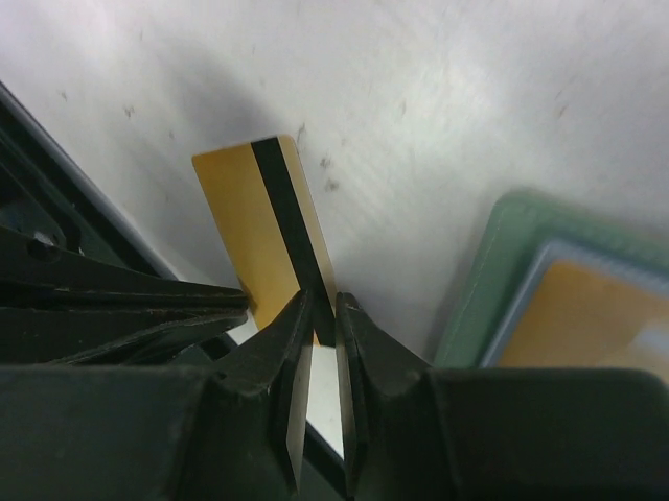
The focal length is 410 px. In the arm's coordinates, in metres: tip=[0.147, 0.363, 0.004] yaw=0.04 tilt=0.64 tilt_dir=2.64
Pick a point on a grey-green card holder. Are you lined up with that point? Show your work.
Grey-green card holder: at (502, 271)
Going straight down, the gripper lands at: (330, 294)
Error right in the picture ≈ 0.054 m
Error up in the picture ≈ 0.032 m
Picture right, in the arm's axes = (cos(yaw), sin(yaw)) = (cos(0.04), sin(0.04)) = (0.999, 0.040)
Picture up, in the arm's axes = (-sin(yaw), cos(yaw)) = (-0.040, 0.999)
Move = error right · picture right + error up · picture up = 0.054 · (0.999, 0.040) + 0.032 · (-0.040, 0.999) = (0.053, 0.034) m
New position = tip + move = (0.147, 0.363) + (0.053, 0.034) = (0.200, 0.397) m
Distance to move = √(0.053² + 0.034²) = 0.063 m
Lined up (within 0.02 m)? 0.063 ≥ 0.02, so no
